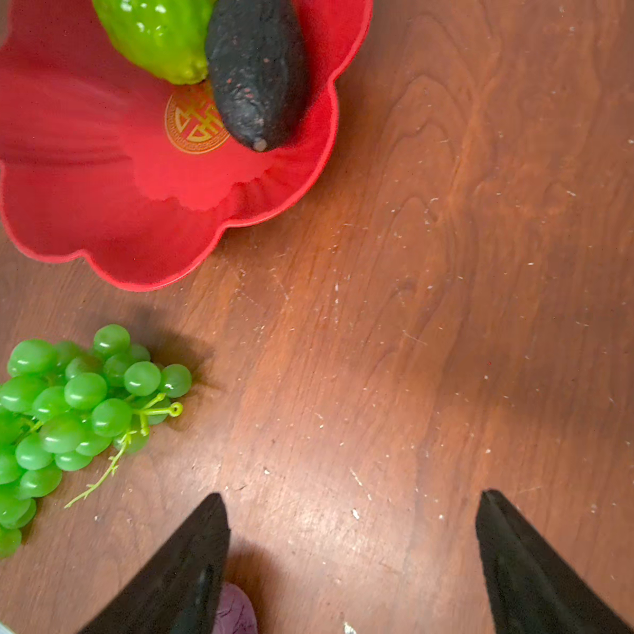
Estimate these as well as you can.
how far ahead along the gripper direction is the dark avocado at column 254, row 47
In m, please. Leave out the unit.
0.163
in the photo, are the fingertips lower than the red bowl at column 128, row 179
yes
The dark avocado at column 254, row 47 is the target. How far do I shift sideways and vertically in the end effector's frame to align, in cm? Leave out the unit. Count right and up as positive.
-4.8, 11.8
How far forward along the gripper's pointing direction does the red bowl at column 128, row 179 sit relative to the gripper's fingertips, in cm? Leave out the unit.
21.0
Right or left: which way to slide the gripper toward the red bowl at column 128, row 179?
left
